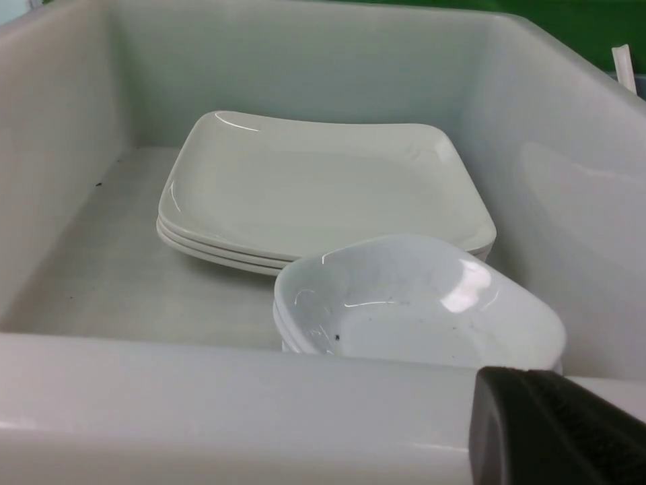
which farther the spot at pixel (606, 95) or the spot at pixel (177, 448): The spot at pixel (606, 95).
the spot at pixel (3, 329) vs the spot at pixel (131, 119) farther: The spot at pixel (131, 119).
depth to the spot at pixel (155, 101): 0.583 m.
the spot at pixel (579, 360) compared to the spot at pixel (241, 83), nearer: The spot at pixel (579, 360).
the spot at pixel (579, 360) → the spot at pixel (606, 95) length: 0.155 m.
